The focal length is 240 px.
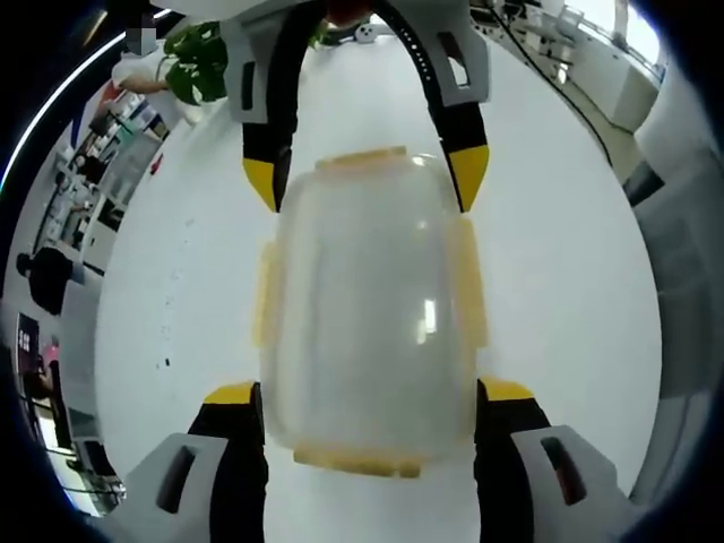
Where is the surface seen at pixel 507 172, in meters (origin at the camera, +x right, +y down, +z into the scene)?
(0.134, -0.096, 0.189)

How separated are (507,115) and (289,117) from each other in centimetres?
26.7

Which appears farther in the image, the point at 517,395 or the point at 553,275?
the point at 553,275

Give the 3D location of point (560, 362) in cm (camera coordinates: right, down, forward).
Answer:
(14.5, 6.8, 12.8)

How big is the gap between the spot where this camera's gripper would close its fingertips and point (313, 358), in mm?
34

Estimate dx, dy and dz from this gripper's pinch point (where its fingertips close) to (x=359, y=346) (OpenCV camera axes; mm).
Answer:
(-2, -7, 12)

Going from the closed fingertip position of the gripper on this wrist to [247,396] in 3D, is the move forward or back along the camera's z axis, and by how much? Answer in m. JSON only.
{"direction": "back", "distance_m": 0.044}

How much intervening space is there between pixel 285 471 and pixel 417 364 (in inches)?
6.13

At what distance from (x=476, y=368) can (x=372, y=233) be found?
117 millimetres

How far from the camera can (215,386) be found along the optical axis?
18.5 cm

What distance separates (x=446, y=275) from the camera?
0.137 meters

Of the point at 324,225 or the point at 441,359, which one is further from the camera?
the point at 324,225

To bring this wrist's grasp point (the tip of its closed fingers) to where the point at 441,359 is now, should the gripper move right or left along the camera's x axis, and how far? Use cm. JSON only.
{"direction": "right", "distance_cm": 4.3}

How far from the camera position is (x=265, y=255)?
21.9 cm

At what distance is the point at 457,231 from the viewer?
145mm

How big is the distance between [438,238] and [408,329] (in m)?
0.059

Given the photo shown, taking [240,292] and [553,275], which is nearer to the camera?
[553,275]

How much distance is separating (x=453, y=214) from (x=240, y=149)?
34.8cm

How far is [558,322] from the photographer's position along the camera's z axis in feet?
0.452

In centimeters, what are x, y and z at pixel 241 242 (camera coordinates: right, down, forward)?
(-13.7, -3.3, 23.4)

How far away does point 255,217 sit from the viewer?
242mm

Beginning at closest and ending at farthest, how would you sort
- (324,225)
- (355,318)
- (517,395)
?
(517,395) → (355,318) → (324,225)

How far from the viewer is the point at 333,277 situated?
0.507 feet

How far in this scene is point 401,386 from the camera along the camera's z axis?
0.121 m

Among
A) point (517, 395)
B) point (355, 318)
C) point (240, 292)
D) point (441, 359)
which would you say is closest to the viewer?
point (517, 395)

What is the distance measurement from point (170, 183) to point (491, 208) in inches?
23.58

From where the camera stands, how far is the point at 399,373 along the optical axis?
125 millimetres
